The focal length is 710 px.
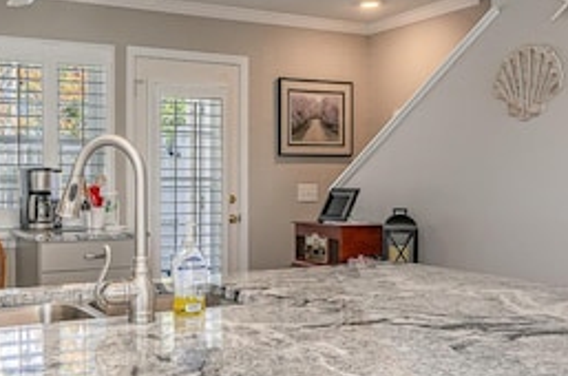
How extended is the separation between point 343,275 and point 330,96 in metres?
3.57

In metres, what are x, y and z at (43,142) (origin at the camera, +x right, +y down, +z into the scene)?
(-1.56, -0.29, 4.42)

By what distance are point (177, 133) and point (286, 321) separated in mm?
3604

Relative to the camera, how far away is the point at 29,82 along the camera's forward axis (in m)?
4.35

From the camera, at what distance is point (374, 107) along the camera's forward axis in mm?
5749

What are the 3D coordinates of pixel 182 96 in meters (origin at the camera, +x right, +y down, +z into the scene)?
(-0.73, -0.65, 4.93)

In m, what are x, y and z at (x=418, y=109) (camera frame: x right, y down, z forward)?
(0.70, -0.42, 3.87)

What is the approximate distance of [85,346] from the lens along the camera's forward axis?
120 cm

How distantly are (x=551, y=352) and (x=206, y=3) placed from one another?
410 centimetres

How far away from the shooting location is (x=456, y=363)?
3.85 ft

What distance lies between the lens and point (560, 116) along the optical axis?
3.14m

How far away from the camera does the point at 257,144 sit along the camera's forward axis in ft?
17.3

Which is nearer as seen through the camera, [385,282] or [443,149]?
[385,282]

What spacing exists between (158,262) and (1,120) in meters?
1.43

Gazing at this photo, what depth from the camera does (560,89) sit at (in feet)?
10.3

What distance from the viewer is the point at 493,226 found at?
11.3 feet

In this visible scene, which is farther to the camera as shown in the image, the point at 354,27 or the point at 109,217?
the point at 354,27

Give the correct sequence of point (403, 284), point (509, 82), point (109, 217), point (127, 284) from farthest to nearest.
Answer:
point (109, 217), point (509, 82), point (403, 284), point (127, 284)

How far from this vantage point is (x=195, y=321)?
1.45m

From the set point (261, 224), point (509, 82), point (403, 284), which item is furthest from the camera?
point (261, 224)

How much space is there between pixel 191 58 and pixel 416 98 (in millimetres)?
1803

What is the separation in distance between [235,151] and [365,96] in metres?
1.26

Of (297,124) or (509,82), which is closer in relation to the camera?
(509,82)
